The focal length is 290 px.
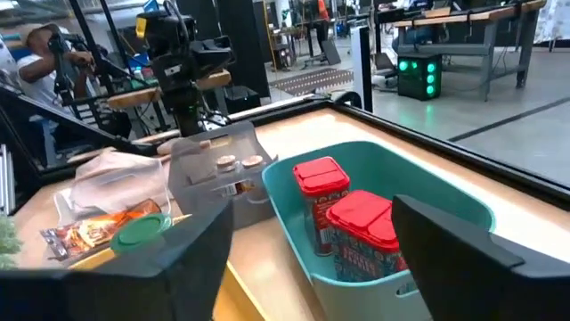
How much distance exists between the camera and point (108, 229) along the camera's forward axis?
362mm

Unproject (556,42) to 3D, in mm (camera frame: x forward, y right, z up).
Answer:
(4029, 3847, 1684)

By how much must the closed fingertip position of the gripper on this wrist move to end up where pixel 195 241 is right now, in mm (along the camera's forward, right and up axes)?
(-36, -33, -1)

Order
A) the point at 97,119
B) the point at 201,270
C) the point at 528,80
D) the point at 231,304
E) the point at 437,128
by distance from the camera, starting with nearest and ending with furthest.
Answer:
1. the point at 201,270
2. the point at 231,304
3. the point at 97,119
4. the point at 437,128
5. the point at 528,80

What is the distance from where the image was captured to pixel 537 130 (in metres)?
2.242

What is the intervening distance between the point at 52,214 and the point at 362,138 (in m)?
0.590

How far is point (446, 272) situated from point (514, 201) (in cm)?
33.6

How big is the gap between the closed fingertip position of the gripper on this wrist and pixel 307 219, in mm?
215

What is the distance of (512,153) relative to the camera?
6.637 ft

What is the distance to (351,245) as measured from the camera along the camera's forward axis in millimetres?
241

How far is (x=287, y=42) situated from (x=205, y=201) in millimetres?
4864

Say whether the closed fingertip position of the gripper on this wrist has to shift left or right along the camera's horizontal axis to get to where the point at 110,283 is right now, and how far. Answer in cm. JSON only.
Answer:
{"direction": "left", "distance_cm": 3.7}

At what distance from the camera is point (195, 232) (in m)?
0.075

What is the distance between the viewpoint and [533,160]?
191.4 centimetres

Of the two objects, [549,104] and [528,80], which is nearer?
[549,104]

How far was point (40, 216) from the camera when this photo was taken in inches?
20.38

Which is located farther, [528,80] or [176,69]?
[528,80]

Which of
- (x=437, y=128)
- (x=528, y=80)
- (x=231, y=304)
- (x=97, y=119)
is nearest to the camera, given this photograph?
(x=231, y=304)

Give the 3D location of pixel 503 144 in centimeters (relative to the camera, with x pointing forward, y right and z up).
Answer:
(215.6, 166.8, 13.7)

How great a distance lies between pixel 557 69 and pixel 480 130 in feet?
6.762

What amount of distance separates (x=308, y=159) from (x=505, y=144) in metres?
2.443

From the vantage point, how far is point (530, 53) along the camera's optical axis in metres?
3.119

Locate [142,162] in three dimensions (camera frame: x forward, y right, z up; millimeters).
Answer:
(552, -272, -1)

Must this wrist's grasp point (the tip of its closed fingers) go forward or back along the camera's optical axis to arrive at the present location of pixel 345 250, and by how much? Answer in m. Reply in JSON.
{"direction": "forward", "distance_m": 0.141}

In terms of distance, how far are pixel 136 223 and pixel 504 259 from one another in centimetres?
21.0

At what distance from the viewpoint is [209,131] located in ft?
1.694

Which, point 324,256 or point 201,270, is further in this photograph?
point 324,256
